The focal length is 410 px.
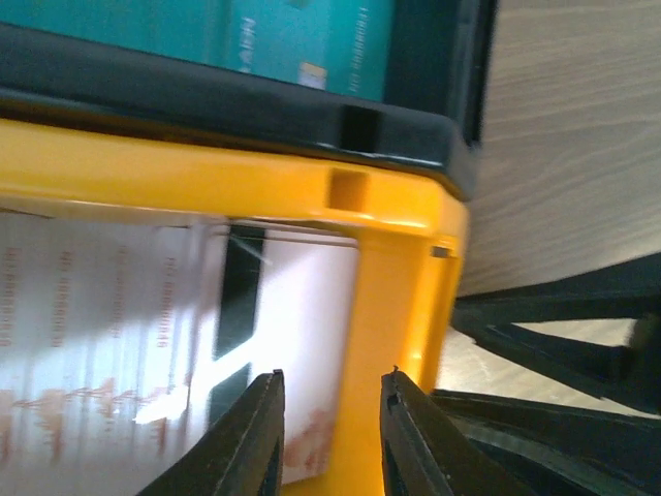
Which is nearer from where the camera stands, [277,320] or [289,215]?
[289,215]

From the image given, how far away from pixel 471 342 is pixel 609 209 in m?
0.09

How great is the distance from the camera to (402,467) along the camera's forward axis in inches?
3.04

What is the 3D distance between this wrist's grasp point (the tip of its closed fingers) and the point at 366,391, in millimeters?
38

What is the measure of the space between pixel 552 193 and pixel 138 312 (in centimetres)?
16.7

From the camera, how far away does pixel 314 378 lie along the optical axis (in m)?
0.14

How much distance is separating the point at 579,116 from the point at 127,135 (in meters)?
0.18

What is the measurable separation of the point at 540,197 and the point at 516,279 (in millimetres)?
36

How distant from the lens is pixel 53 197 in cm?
5.8

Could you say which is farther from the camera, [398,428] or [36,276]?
[36,276]

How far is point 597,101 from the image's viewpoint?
0.17 metres

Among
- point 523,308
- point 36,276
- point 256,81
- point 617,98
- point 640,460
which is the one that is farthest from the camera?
point 617,98

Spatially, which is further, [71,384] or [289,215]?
[71,384]

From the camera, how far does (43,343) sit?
11.1 cm

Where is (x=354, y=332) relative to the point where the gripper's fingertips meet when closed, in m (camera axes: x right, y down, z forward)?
(0.008, -0.007, 0.041)

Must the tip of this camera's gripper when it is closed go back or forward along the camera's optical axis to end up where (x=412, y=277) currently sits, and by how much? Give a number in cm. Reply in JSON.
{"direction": "forward", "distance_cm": 2.0}

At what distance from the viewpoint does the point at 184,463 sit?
5.7cm

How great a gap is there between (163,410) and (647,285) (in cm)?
14.7

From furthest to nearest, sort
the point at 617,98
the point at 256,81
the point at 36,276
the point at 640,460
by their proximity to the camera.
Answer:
1. the point at 617,98
2. the point at 36,276
3. the point at 640,460
4. the point at 256,81

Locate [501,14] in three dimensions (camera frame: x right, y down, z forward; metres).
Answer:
(0.067, -0.092, 0.155)

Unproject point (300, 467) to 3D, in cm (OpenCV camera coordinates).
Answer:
(-1.0, 7.4, 13.9)

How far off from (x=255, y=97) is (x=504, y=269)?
0.14 m

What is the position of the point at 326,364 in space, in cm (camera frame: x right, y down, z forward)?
(-0.1, 3.8, 13.8)

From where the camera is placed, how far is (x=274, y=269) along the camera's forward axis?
127 millimetres

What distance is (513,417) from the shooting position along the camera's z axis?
106 millimetres

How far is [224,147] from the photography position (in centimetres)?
6.4

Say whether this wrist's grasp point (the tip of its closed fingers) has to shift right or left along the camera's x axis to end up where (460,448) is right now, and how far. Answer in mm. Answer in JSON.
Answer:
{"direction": "right", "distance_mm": 18}
